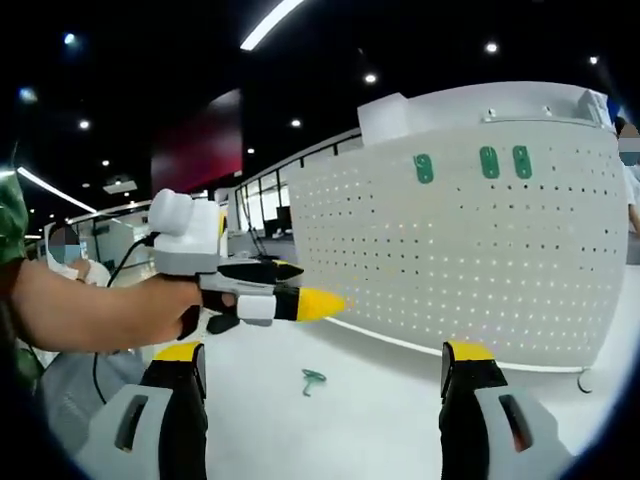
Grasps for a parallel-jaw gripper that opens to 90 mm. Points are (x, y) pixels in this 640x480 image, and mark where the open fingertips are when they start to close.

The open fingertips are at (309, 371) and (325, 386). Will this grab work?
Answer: No

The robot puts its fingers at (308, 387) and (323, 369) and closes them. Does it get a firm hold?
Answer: Yes

